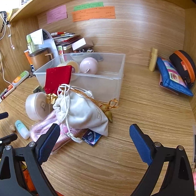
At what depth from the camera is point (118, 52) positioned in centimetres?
38.8

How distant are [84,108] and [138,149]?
94 millimetres

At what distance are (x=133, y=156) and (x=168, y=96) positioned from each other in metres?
0.216

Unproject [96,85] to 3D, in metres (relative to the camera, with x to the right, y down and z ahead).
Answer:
(-0.003, -0.027, 0.200)

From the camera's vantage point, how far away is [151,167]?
0.043 meters

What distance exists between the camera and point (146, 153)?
0.062m

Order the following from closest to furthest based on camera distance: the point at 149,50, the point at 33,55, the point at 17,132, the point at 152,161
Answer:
the point at 152,161, the point at 17,132, the point at 33,55, the point at 149,50

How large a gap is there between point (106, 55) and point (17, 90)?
0.404m

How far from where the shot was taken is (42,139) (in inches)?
2.76

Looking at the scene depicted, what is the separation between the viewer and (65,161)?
0.421ft

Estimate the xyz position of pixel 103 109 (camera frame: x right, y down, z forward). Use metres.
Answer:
(0.012, 0.025, 0.192)

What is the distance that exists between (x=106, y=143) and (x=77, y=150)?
0.181 ft

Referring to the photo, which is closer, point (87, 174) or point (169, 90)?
point (87, 174)

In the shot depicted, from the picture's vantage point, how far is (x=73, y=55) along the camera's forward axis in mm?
327

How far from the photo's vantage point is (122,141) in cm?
15.4

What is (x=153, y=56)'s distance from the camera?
297mm

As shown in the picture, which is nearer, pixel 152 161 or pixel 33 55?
pixel 152 161
